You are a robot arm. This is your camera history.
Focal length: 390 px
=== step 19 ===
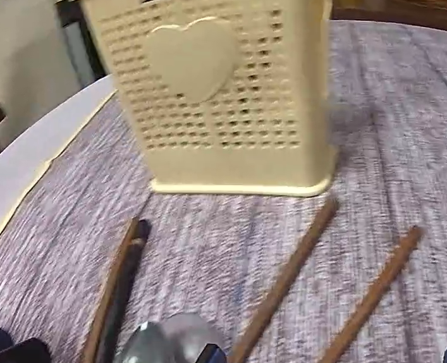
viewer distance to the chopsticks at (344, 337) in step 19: 15 centimeters
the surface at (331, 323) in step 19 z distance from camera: 16 centimeters
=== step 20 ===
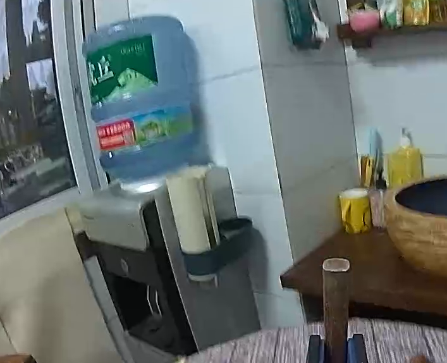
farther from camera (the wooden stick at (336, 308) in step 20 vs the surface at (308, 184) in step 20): the surface at (308, 184) in step 20
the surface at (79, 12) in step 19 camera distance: 97 centimeters
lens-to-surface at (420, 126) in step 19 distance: 28 centimeters
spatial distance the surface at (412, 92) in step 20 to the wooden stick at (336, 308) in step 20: 105 centimeters
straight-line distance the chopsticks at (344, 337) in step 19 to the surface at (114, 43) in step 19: 20 centimeters
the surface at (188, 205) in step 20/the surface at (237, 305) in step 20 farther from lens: the surface at (237, 305) in step 20
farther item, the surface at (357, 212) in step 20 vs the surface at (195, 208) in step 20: the surface at (357, 212) in step 20
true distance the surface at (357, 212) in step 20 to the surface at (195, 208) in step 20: 47 centimeters
